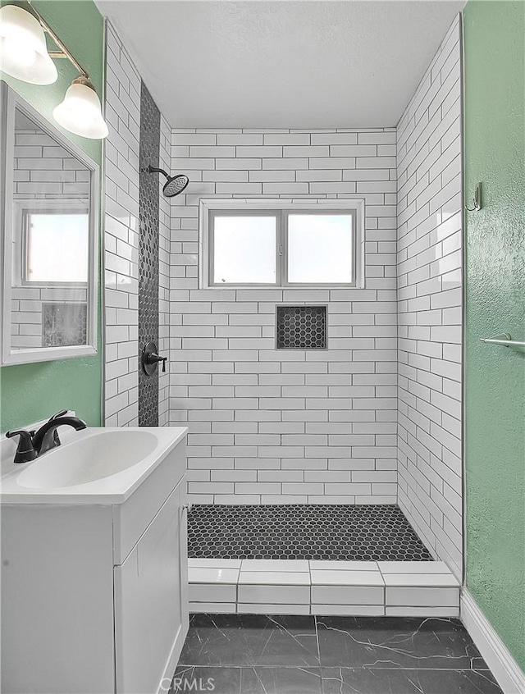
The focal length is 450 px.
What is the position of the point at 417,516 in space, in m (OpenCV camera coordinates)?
(0.92, 1.00, 2.66)

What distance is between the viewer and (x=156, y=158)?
9.33ft

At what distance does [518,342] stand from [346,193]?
2055mm

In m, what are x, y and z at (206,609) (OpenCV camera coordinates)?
(-0.26, 1.20, 2.05)

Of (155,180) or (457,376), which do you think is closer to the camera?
(457,376)

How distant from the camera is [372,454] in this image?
3170mm

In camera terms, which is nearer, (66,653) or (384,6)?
(66,653)

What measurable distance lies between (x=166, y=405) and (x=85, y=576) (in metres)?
2.03

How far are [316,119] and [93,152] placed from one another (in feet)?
5.55

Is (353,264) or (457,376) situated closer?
(457,376)

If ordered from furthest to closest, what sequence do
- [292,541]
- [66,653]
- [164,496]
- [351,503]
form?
[351,503] > [292,541] > [164,496] > [66,653]

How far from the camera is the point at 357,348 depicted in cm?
317

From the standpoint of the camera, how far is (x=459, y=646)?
183cm

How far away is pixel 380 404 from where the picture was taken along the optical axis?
3.17 meters

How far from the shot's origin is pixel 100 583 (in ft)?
3.65

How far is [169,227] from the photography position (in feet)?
10.3

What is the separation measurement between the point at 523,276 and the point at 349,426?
6.13 ft

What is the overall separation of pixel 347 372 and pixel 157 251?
5.01ft

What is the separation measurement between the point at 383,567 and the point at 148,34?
282 cm

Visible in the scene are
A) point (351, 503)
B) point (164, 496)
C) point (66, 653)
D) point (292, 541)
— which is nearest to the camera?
point (66, 653)

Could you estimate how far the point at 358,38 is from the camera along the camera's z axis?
2209 millimetres

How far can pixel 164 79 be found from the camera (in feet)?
8.48

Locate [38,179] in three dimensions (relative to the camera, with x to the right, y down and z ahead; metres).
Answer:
(-0.72, -0.54, 1.44)
